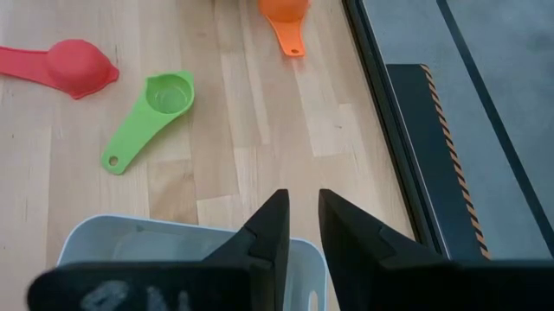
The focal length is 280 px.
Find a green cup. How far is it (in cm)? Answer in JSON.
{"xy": [164, 102], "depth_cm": 31.3}
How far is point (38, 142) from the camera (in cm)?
28.8
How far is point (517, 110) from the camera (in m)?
1.553
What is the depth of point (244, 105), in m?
0.341
